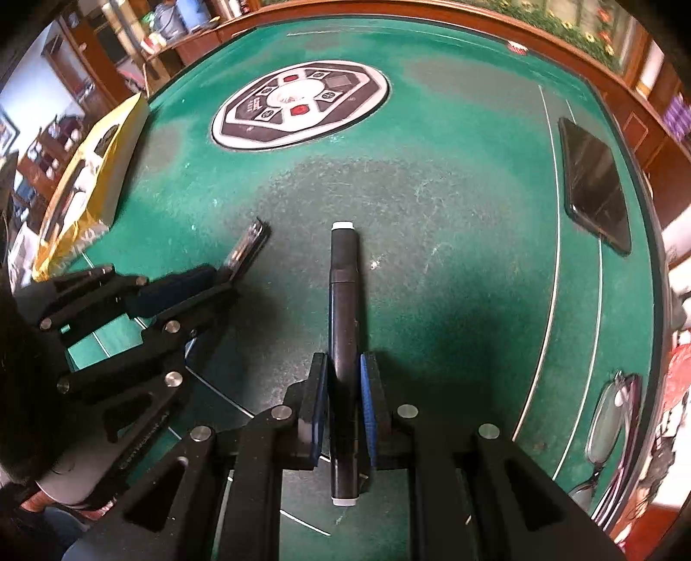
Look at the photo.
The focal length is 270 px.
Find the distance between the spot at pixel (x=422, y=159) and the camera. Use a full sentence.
The spot at pixel (x=422, y=159) is at a depth of 16.8 cm.
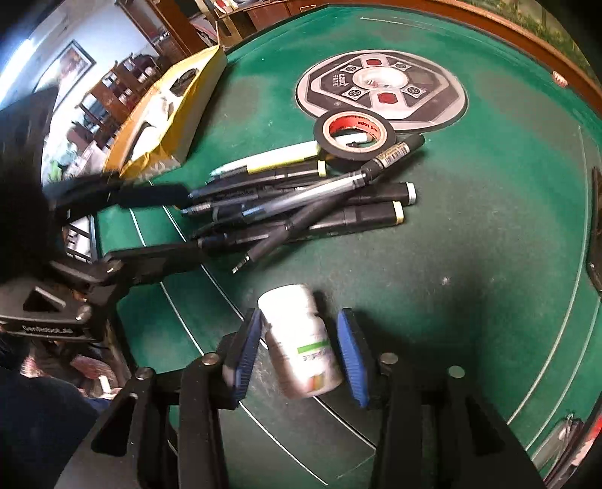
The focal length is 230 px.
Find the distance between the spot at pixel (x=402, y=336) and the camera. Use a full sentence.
The spot at pixel (x=402, y=336) is at a depth of 11.8 cm.
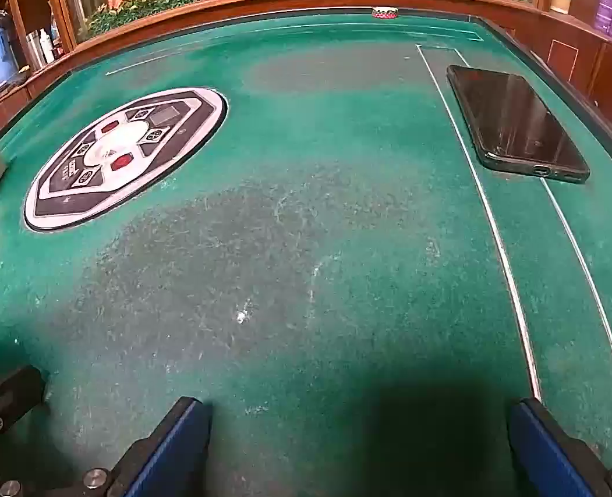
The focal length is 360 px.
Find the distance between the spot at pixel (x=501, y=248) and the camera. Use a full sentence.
The spot at pixel (x=501, y=248) is at a depth of 14.7 cm.
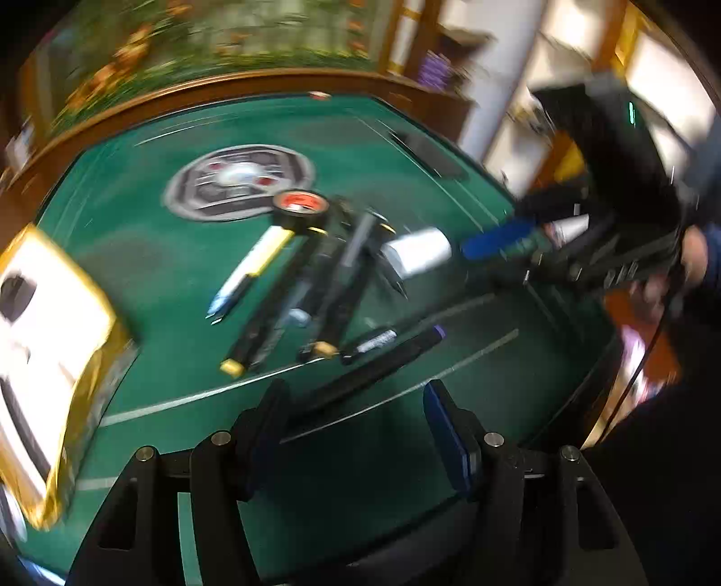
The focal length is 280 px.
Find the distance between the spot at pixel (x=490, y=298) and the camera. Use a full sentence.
The spot at pixel (x=490, y=298) is at a depth of 25.5 cm.
